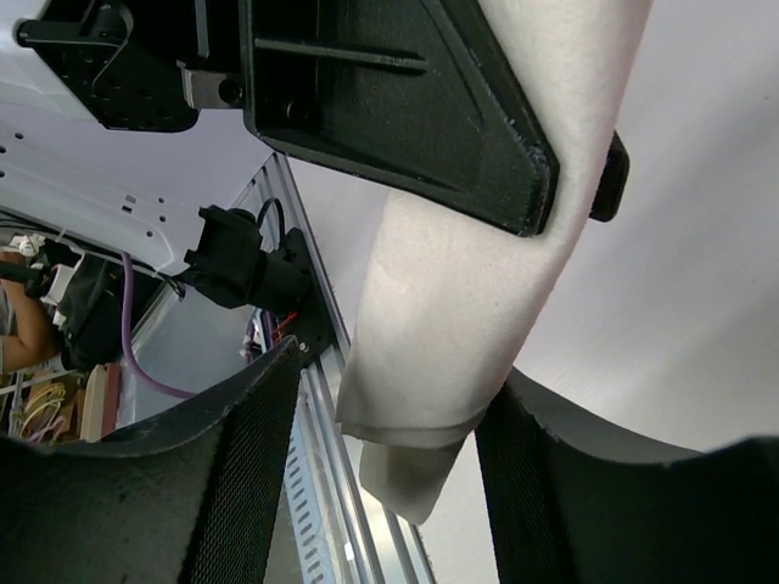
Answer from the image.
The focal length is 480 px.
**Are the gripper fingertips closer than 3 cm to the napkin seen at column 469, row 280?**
Nope

